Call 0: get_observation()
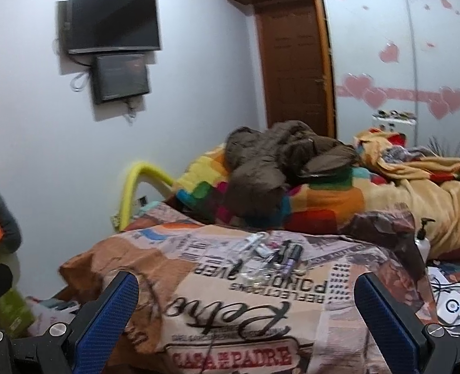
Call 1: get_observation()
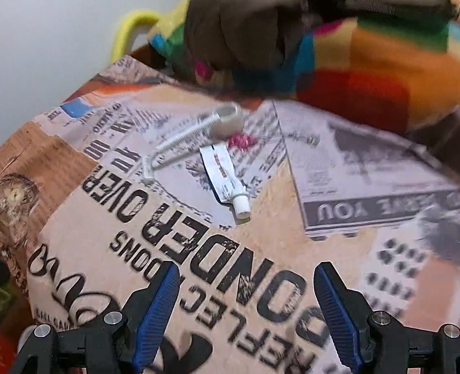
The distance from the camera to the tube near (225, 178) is 0.25 meters.
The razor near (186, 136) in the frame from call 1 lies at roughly 0.28 meters from the camera.
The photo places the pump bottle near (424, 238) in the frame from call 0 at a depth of 0.52 meters.
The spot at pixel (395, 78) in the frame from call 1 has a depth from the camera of 0.27 meters.
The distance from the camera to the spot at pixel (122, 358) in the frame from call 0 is 0.52 meters.
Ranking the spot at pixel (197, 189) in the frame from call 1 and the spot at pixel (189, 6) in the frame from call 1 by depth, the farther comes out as the spot at pixel (189, 6) in the frame from call 1.
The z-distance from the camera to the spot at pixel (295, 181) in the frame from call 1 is 0.23 meters.
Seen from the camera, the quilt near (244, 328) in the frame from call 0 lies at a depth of 0.44 meters.
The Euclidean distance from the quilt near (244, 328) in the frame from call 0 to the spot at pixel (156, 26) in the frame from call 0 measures 1.82 meters.
